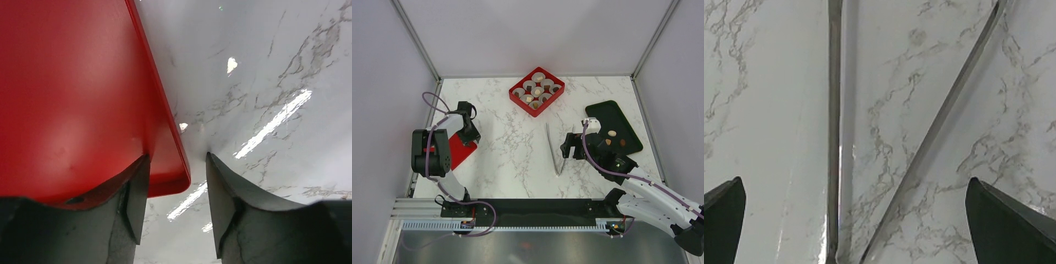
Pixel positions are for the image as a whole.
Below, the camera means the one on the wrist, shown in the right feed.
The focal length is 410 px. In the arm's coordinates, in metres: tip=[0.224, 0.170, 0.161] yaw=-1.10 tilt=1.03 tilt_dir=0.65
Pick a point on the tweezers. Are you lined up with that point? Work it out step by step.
Tweezers: at (834, 92)
Spot straight below the gripper: (919, 190)
Offset right in the image ≈ -0.062 m
Offset up in the image ≈ 0.076 m
Image right, in the arm's axes = (cos(yaw), sin(yaw)) = (cos(-1.10), sin(-1.10)) = (0.454, -0.891)
Image up, in the arm's axes = (-sin(yaw), cos(yaw)) = (0.891, 0.454)
Move = offset right × image right + offset up × image up = -0.062 × (0.454, -0.891) + 0.076 × (0.891, 0.454) = (0.040, 0.090) m
Target = tip + move = (0.224, 0.170) + (0.040, 0.090) = (0.264, 0.260) m
Length of the move = √(0.040² + 0.090²) = 0.098 m
Lined up (within 0.02 m)? 0.098 ≥ 0.02, so no
